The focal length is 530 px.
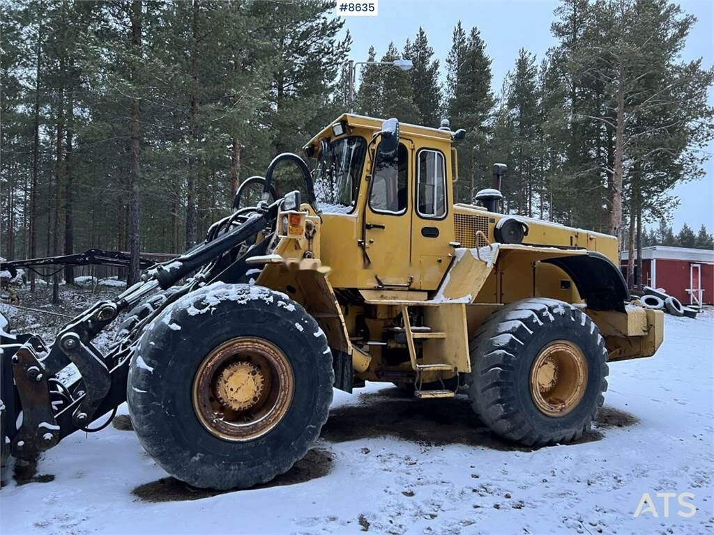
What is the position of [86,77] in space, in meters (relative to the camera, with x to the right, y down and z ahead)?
(-7.72, -5.43, 15.10)

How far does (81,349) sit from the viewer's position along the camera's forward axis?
12.6 feet

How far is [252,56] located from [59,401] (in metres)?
14.2

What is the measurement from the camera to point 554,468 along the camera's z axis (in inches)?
172

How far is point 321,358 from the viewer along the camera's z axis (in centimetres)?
412

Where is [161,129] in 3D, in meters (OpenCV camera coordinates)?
(-5.91, -4.16, 15.97)

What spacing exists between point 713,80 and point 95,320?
2222 cm

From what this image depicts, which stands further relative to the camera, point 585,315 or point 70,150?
point 70,150

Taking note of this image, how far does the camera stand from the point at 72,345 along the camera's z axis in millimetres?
3791

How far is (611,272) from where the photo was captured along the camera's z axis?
6008 millimetres

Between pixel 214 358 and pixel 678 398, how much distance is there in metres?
6.41

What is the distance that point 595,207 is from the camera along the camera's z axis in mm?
23719

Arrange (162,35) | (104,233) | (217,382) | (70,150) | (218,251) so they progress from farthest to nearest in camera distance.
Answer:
(104,233) > (70,150) > (162,35) > (218,251) > (217,382)

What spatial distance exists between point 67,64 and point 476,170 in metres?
17.9

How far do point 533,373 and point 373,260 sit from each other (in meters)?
1.89

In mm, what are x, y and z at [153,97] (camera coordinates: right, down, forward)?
(-5347, -4451, 13859)

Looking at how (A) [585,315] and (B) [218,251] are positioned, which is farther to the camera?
(A) [585,315]

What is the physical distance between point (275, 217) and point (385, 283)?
4.11 ft

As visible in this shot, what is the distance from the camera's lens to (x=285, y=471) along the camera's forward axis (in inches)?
154

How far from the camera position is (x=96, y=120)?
17.2 metres

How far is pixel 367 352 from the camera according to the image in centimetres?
521

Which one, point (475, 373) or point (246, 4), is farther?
point (246, 4)

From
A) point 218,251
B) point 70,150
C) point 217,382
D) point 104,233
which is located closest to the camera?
point 217,382
